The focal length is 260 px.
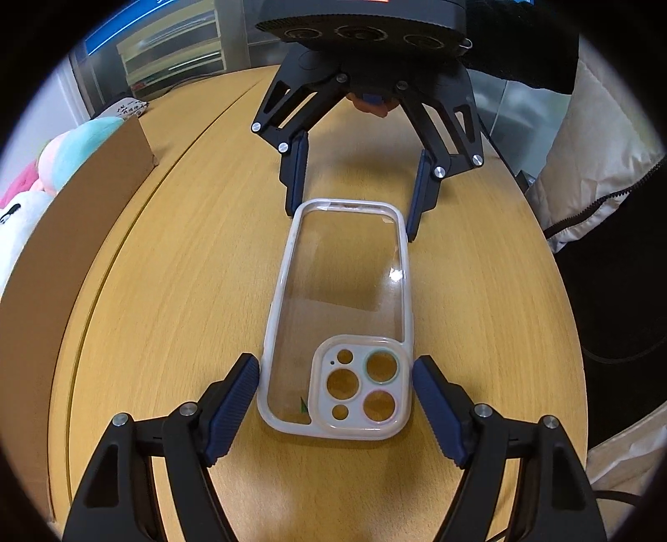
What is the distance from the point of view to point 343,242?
0.520 feet

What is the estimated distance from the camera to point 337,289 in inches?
5.62

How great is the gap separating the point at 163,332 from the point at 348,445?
0.123 metres

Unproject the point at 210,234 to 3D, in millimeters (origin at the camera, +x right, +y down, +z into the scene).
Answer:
(-88, -40, 166)

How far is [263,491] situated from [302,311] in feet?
0.319

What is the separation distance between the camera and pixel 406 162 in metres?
0.209

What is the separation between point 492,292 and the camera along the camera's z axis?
14.3cm

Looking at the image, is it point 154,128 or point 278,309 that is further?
point 154,128

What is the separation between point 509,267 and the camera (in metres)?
0.152

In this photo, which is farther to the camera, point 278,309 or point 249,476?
point 278,309

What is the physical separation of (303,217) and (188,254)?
0.281 ft

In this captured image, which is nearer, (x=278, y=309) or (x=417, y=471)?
(x=417, y=471)

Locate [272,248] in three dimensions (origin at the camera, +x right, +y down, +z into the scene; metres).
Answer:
(-0.039, -0.026, 0.159)

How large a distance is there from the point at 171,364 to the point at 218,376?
0.032 meters

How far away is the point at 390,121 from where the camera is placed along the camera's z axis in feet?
0.839

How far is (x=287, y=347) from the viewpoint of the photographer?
127mm

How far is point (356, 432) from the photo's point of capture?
0.097 m

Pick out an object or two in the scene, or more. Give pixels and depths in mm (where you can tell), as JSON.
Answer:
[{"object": "clear phone case", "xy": [342, 271]}, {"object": "cardboard box", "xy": [84, 234]}, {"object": "round wooden table", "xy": [188, 292], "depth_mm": 143}]
